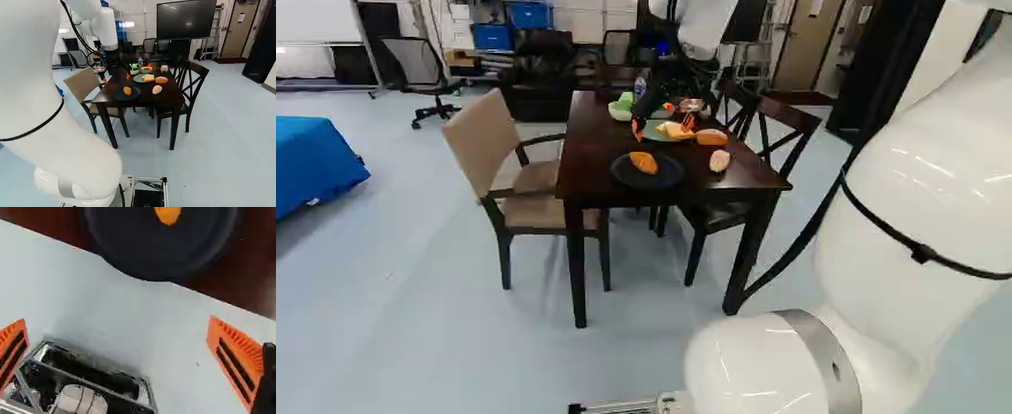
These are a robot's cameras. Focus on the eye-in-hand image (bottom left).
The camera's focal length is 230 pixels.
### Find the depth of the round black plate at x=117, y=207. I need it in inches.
13.6

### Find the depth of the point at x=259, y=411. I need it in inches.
5.1

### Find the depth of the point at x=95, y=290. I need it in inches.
42.3

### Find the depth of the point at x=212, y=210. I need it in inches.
14.1

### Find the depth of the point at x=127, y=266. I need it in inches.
14.2

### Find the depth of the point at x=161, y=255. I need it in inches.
14.4

